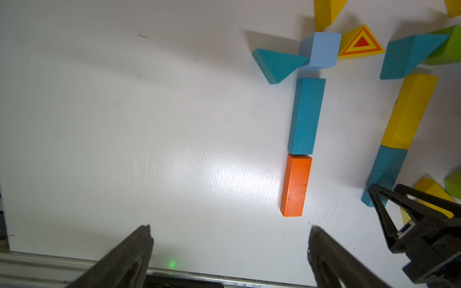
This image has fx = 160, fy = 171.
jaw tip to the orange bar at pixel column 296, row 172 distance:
16 cm
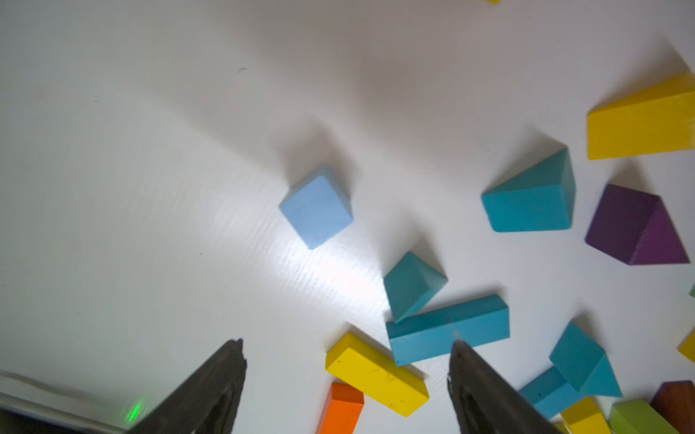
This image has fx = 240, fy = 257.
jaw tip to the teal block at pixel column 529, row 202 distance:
13 cm
